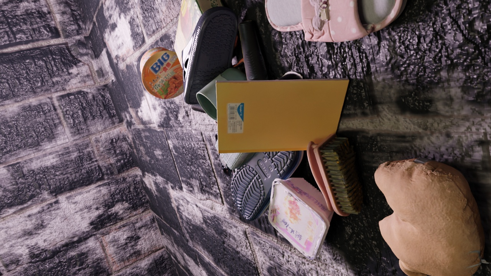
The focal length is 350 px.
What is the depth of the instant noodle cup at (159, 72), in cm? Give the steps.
Edges: (162, 47), (162, 99)
True span ≈ 16.1 cm
Span in the image = 99 - 47 = 52 px
Depth = focal length × true span / span in the image = 350 × 16.1 / 52 = 108.4 cm
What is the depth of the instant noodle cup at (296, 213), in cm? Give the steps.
Edges: (271, 187), (326, 235)
True span ≈ 14.9 cm
Span in the image = √((326 - 271)² + (235 - 187)²) = 73 px
Depth = focal length × true span / span in the image = 350 × 14.9 / 73 = 71.4 cm
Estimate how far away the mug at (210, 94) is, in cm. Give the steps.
Edges: (237, 68), (205, 112)
True span ≈ 12.4 cm
Span in the image = √((237 - 205)² + (112 - 68)²) = 54 px
Depth = focal length × true span / span in the image = 350 × 12.4 / 54 = 80.4 cm
